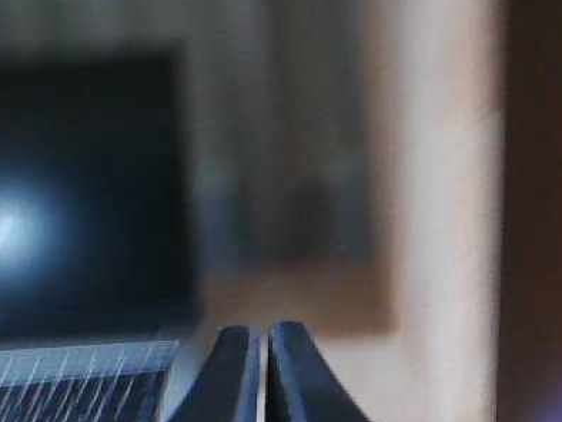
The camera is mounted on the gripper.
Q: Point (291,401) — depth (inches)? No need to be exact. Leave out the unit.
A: 4
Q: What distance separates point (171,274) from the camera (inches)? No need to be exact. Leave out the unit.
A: 20
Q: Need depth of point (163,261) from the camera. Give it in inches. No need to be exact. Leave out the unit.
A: 20
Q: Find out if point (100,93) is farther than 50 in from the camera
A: no
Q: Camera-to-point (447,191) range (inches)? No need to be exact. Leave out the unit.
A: 12
